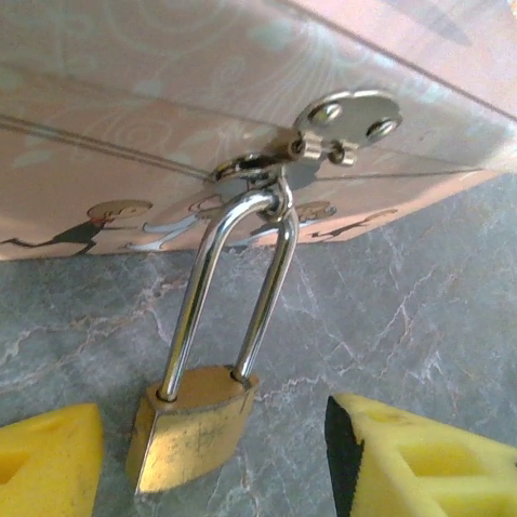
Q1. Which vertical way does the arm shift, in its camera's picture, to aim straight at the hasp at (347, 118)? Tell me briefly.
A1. Up in the wrist-cam view.

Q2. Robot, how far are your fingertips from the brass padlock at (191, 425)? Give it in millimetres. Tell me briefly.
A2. Around 6 millimetres to the brass padlock at (191, 425).

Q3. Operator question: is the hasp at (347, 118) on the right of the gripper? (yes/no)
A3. Yes

